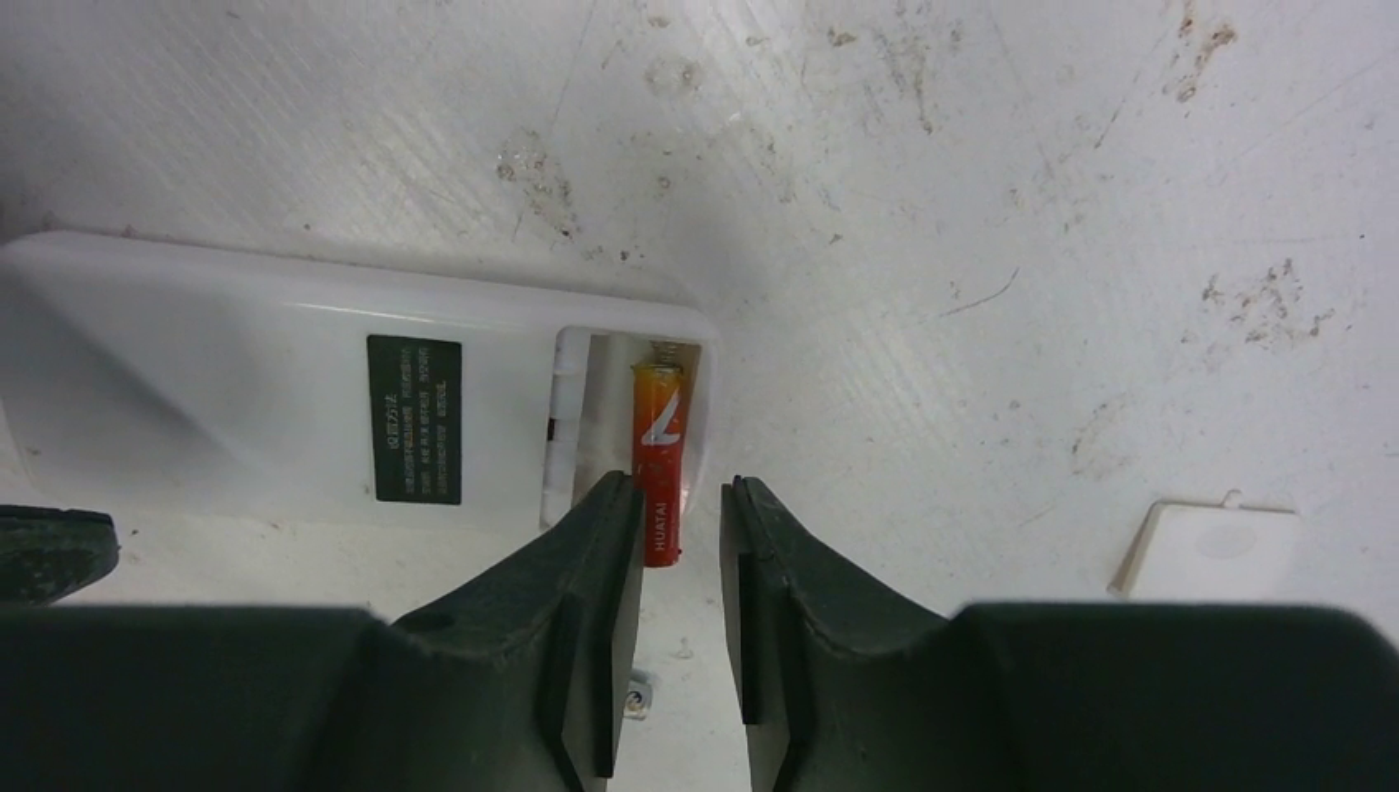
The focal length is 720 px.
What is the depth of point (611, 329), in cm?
14.0
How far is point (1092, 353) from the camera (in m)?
0.17
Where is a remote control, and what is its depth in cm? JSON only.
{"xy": [248, 413], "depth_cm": 13.5}
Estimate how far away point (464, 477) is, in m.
0.15
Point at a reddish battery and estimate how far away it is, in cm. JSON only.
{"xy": [659, 454], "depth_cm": 14.9}
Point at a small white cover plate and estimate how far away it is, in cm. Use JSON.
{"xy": [1211, 553], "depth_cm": 20.1}
